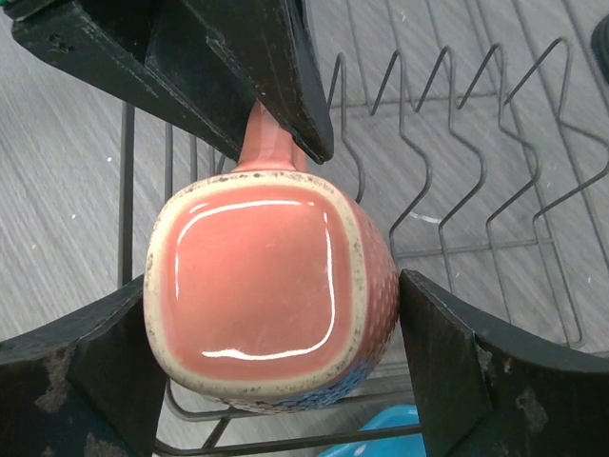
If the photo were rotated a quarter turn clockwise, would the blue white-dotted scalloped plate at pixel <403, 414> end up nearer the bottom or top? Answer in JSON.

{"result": "bottom"}

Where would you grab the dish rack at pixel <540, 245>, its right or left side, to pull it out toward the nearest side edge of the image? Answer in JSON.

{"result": "right"}

